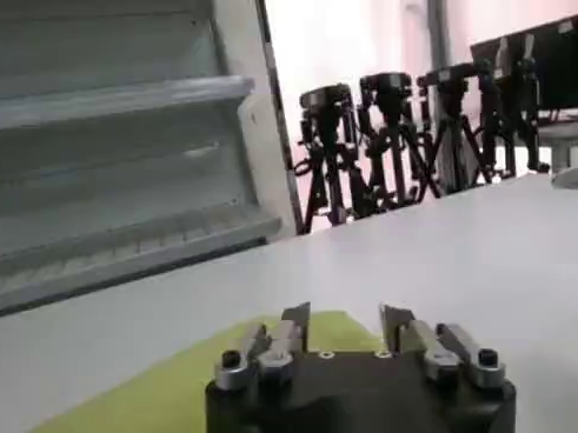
Of pixel (x=483, y=212) and pixel (x=64, y=227), nearest the camera position is pixel (x=483, y=212).
Of pixel (x=84, y=397) and pixel (x=113, y=305), nearest the camera position is pixel (x=84, y=397).
The z-distance from the camera to pixel (x=312, y=210) is 136.6 centimetres.
The distance from the camera to pixel (x=5, y=134) is 113.6 centimetres.
The camera sees pixel (x=311, y=219) at a depth of 139.2 centimetres.
